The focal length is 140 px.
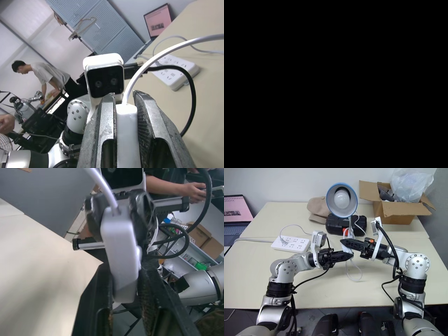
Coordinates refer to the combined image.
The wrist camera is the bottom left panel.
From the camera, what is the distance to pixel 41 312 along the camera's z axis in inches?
9.23

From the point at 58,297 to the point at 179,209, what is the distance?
272 mm

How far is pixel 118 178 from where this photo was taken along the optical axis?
139 mm

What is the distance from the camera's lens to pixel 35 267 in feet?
1.058

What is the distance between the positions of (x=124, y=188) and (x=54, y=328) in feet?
0.771

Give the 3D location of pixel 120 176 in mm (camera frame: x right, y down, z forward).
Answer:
(9, -77, 139)

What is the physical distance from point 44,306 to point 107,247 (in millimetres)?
242

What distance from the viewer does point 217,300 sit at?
0.270 m

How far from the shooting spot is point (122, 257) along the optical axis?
65mm

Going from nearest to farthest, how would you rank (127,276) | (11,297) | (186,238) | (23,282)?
(127,276), (186,238), (11,297), (23,282)

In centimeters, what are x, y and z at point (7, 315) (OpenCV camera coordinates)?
(-15.1, 9.2, 19.6)

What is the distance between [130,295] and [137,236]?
0.113 ft

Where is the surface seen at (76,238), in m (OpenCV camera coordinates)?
(-0.036, -0.014, 0.141)

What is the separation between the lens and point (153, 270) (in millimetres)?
75

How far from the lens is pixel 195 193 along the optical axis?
2.024ft

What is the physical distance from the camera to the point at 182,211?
0.401 ft

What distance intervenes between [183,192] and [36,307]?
0.740 metres

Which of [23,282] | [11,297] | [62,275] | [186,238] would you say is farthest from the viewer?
[62,275]

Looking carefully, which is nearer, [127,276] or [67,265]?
[127,276]

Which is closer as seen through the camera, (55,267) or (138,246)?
(138,246)

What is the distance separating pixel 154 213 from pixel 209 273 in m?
0.275

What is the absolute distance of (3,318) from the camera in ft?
0.626

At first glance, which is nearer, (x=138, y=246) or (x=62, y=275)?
(x=138, y=246)
